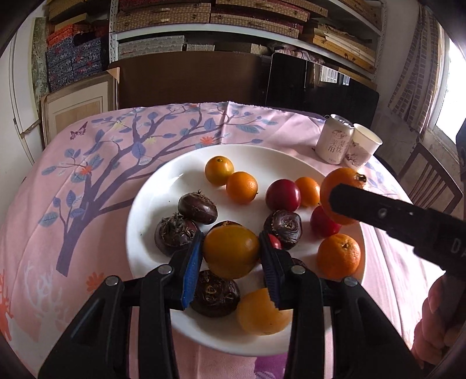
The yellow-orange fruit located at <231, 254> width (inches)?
1.4 in
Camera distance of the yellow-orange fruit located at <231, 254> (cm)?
9.8 cm
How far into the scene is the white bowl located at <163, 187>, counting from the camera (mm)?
198 mm
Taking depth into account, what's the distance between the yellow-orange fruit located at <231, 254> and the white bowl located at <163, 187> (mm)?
133 mm
